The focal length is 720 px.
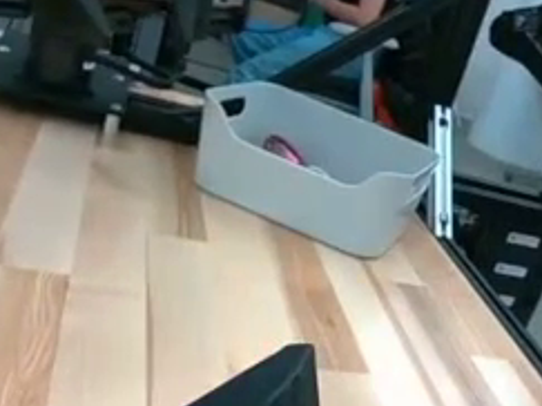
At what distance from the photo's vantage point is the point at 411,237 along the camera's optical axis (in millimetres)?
688

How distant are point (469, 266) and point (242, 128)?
0.803 feet

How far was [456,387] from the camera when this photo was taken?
45.5 centimetres

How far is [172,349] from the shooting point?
0.42 m

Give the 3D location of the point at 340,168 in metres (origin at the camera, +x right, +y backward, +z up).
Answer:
(0.069, -0.700, 0.033)

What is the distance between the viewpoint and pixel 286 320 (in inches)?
19.07

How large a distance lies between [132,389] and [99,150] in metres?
0.33

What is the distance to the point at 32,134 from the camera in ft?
2.19

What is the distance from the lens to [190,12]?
21.26 inches

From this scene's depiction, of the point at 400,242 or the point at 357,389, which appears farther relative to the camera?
the point at 400,242

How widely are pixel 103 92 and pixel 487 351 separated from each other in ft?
1.46

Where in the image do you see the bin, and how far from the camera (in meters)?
(322, 190), 0.579 meters

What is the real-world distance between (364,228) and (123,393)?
0.863 ft

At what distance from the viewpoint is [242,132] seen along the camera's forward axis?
2.255 feet

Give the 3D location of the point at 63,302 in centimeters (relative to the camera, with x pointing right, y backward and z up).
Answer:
(-11.3, -44.2, -5.7)

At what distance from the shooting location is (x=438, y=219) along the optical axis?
0.72m

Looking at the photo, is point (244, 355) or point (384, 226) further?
point (384, 226)

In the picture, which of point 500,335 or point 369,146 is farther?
point 369,146
